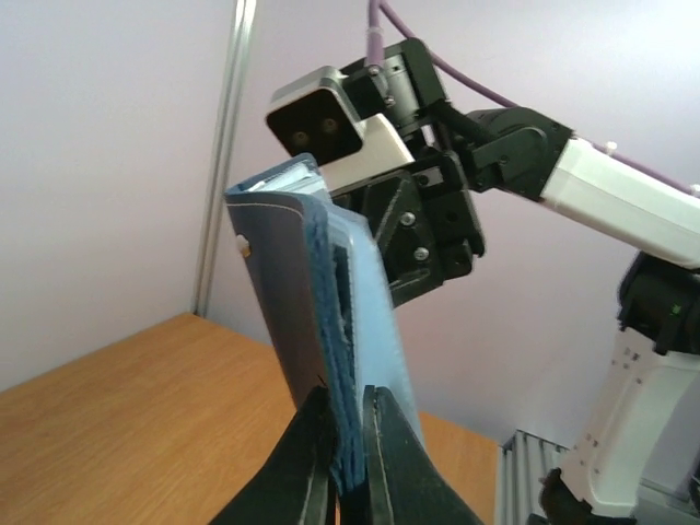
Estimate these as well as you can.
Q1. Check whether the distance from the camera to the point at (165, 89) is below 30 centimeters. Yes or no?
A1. no

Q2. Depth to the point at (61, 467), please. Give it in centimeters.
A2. roughly 52 centimeters

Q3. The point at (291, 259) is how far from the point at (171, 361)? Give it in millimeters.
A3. roughly 763 millimeters

